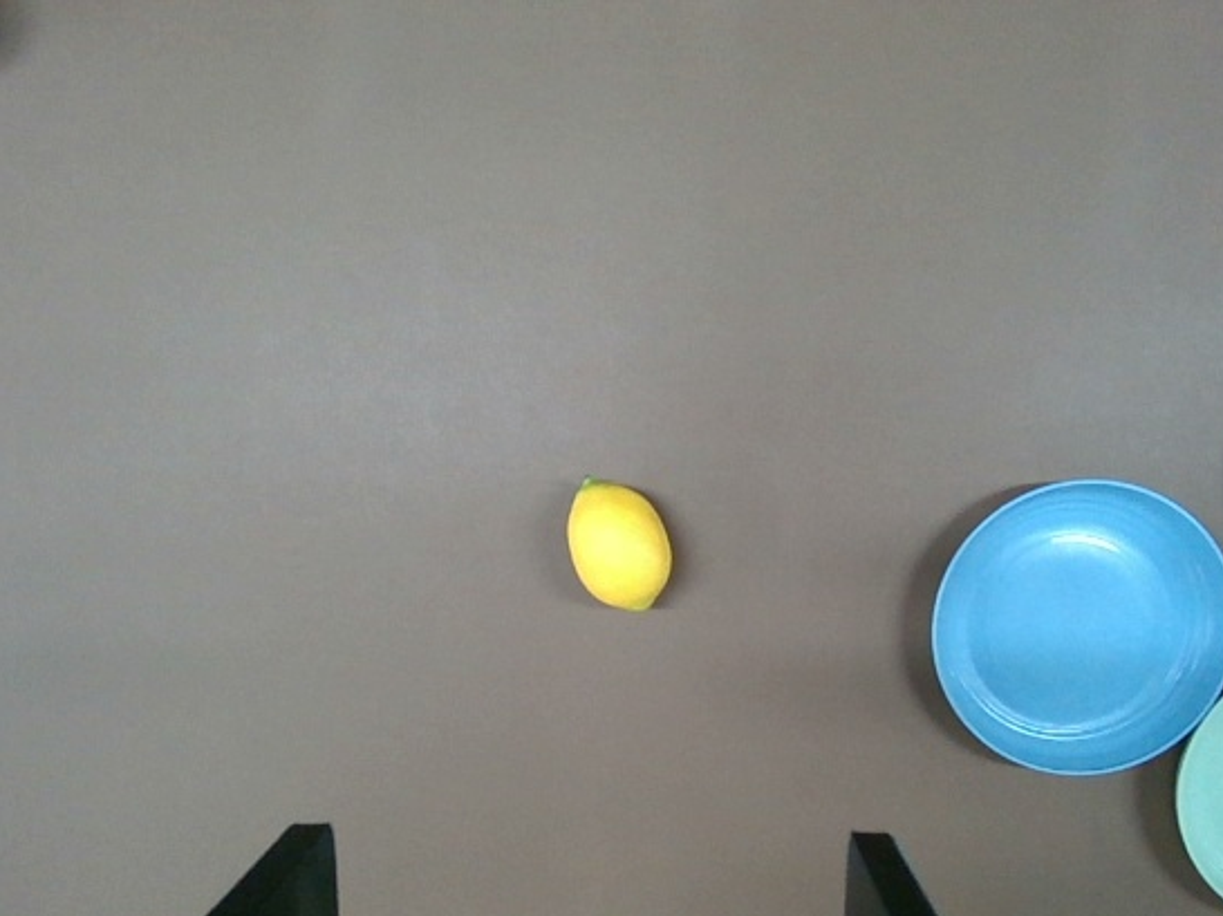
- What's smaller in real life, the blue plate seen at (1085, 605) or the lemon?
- The lemon
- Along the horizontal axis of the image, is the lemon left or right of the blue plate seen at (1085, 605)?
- Left
